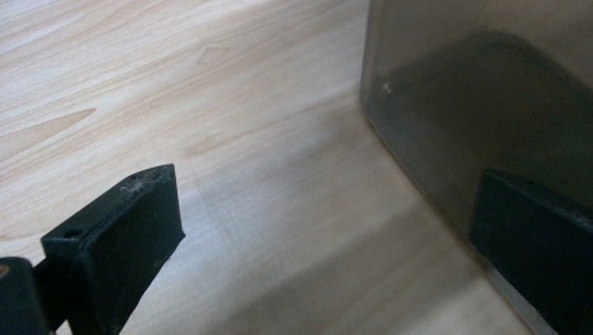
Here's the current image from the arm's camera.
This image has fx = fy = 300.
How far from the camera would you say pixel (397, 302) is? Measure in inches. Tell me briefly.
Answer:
5.0 inches, roughly.
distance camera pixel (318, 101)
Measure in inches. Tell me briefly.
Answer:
I'd estimate 6.8 inches.
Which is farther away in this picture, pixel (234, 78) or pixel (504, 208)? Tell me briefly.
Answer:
Pixel (234, 78) is farther.
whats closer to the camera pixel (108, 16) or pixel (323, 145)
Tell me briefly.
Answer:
Going with pixel (323, 145).
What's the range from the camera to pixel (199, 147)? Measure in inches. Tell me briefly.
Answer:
It's 6.3 inches away.
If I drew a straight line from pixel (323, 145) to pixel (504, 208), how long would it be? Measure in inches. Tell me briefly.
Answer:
That's roughly 3.7 inches.
